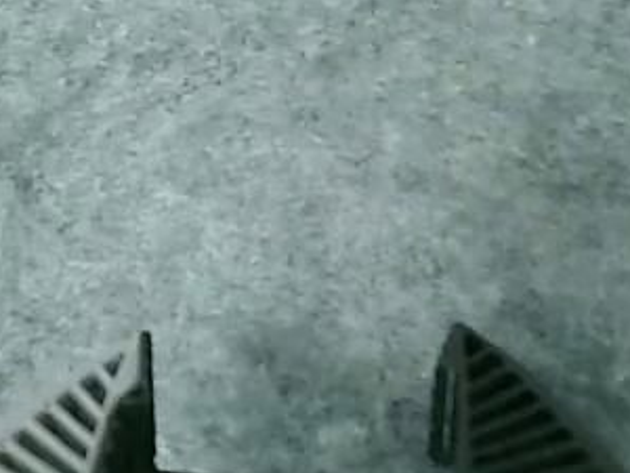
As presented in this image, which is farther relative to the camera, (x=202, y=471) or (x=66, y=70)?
(x=66, y=70)

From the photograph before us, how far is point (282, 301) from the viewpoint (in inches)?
6.89

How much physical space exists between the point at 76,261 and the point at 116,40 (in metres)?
0.049

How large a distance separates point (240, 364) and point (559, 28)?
9.3cm

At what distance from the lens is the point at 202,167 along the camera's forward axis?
185 mm

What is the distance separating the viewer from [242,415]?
168mm

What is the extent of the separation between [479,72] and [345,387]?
69mm

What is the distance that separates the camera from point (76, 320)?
0.175 metres

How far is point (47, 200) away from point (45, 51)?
34mm

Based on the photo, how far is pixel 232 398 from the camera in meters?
0.169

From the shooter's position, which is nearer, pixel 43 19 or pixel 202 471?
pixel 202 471

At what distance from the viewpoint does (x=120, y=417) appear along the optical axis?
10.6 cm

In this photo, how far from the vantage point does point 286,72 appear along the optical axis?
0.192m

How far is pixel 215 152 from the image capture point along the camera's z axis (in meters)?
0.186

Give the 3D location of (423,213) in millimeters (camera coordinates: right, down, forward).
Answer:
(20, -4, 180)

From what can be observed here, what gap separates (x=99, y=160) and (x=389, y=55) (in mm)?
62

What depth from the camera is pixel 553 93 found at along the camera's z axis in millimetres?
188

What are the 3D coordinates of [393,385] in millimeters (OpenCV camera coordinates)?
(14, 26, 169)

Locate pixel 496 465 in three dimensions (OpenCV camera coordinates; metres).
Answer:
(0.018, 0.023, 0.100)

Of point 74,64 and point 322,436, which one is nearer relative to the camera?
point 322,436
